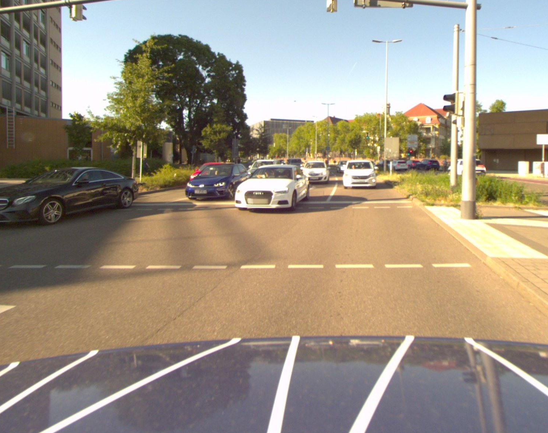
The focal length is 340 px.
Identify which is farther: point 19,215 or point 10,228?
point 10,228

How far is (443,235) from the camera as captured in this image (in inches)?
279

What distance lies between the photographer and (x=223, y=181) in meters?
13.4

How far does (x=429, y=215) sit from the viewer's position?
9401mm

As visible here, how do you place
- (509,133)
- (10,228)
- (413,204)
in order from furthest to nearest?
1. (509,133)
2. (413,204)
3. (10,228)

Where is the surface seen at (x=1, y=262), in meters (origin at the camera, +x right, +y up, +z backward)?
(-4.73, -0.75, -6.41)

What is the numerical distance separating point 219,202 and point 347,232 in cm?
711

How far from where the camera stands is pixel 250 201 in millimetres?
9749

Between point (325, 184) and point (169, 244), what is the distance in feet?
50.8

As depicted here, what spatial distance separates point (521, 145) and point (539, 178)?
19265 mm

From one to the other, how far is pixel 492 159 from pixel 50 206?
5093cm

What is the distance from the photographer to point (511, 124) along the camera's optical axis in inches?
1537

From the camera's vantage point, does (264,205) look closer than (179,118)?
Yes

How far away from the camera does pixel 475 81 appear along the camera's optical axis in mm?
7404

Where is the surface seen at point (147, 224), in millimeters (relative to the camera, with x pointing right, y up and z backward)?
(-3335, -172, -9355)

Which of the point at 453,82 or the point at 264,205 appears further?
the point at 453,82

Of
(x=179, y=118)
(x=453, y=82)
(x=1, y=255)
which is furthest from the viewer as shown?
(x=179, y=118)

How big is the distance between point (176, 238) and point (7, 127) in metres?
32.0

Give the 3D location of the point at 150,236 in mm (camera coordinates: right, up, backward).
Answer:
(-2796, -404, -8093)

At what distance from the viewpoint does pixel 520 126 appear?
3855 cm

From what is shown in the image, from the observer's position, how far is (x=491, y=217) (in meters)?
9.24

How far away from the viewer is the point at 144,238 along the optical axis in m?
7.80

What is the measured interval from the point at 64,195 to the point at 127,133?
27.0ft
